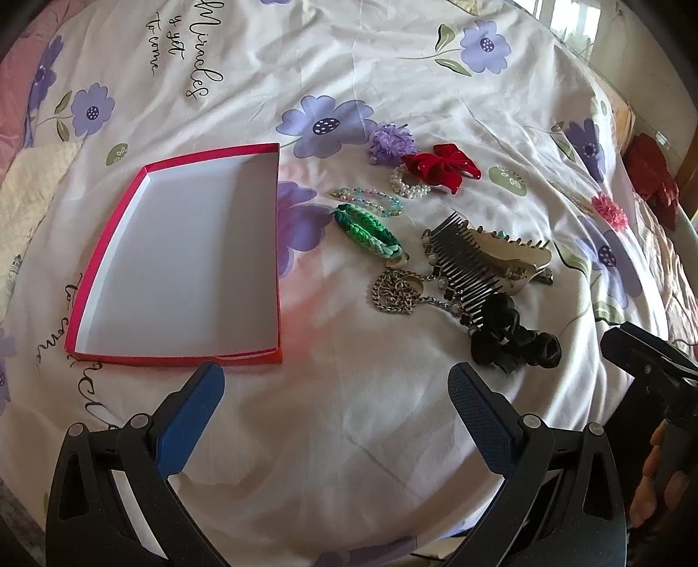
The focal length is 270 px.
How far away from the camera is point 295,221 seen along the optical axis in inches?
10.71

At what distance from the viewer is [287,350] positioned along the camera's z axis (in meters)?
0.196

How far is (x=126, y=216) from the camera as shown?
0.853ft

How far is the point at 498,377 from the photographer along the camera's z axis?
162 mm

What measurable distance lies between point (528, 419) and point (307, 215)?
262mm

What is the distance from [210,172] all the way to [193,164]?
0.117 feet

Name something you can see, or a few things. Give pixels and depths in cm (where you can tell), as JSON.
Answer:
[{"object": "red bow", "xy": [441, 166], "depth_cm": 29.6}, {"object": "green braided bracelet", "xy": [367, 229]}, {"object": "pearl bracelet", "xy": [408, 186]}, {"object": "empty red-rimmed box", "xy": [240, 247], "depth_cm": 24.7}, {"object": "metal chain", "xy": [395, 292]}, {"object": "black scrunchie", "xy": [515, 343], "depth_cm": 14.7}]

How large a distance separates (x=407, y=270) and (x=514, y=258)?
0.104m

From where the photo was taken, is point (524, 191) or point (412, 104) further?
point (412, 104)

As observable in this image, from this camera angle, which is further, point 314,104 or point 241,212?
point 314,104

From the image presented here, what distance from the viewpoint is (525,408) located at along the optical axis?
0.481 ft

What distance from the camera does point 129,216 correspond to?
0.874 feet

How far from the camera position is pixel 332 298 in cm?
22.4

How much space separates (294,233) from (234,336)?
11.9 centimetres

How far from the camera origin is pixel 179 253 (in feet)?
0.795

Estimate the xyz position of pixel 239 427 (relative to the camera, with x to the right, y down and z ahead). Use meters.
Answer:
(-0.062, 0.089, 0.147)

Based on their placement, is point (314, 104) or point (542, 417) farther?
point (314, 104)

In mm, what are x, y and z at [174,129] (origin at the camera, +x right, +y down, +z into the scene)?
(-281, -273, 344)
